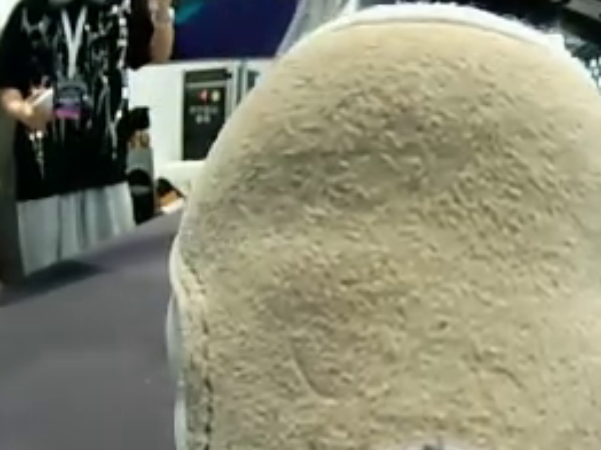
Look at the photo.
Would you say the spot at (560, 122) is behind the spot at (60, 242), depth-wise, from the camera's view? No.
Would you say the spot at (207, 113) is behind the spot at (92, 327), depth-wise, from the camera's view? Yes.
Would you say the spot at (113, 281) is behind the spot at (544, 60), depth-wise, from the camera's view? Yes.
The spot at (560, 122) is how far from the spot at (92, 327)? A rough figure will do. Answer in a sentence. The distance of the spot at (92, 327) from the spot at (560, 122) is about 0.29 meters.
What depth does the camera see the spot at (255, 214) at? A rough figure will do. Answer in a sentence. In camera coordinates, the spot at (255, 214) has a depth of 0.06 meters.
